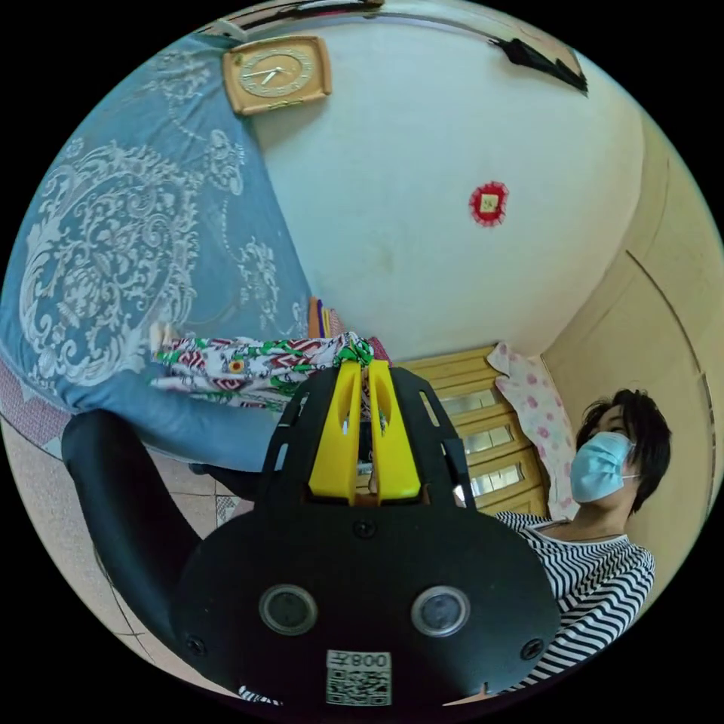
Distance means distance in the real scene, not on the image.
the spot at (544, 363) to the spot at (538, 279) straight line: 205.8 cm
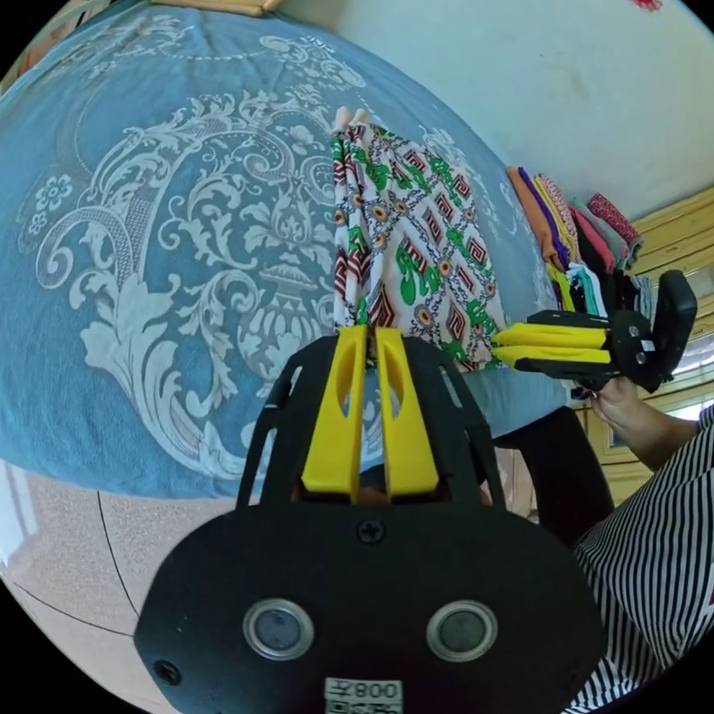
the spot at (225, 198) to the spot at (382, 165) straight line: 24.2 cm
